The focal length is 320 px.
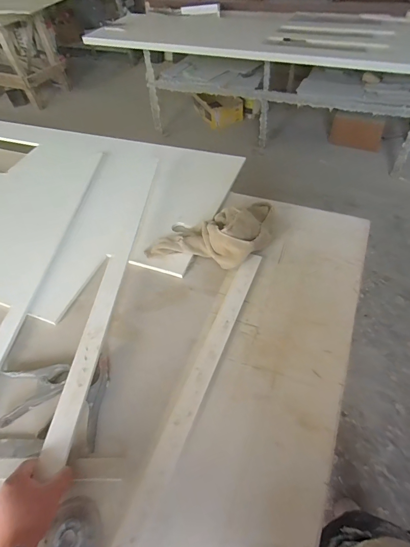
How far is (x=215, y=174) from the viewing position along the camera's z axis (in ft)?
3.241

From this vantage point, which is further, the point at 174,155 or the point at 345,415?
the point at 345,415

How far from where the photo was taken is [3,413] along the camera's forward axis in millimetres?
600

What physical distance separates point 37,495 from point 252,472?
32.1 cm

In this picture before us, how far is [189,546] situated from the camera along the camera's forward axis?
0.466 metres

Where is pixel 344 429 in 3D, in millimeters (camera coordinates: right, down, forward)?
(601, 671, 1389)

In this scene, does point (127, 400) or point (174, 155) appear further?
point (174, 155)

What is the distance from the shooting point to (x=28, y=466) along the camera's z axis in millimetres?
497

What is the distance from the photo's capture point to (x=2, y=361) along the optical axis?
675 mm

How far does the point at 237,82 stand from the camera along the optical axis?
2.470 metres

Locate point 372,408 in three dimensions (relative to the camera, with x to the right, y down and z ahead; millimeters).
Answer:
(735, 593, 1418)

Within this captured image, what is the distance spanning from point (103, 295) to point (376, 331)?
4.874 feet

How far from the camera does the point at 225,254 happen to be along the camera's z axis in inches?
28.80

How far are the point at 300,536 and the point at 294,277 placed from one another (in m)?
0.468

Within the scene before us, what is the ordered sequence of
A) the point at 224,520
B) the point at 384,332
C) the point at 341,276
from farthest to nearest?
the point at 384,332
the point at 341,276
the point at 224,520

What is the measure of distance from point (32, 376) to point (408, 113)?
8.109 feet

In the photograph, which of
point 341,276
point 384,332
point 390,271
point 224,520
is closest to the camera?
point 224,520

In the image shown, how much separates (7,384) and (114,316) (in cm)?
23.9

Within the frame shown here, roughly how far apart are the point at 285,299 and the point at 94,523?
522 millimetres

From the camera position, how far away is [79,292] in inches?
30.39

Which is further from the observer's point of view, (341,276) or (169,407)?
(341,276)

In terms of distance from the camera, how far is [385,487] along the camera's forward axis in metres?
1.232

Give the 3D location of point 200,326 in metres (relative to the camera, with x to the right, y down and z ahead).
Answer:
(-0.009, 0.114, 0.698)
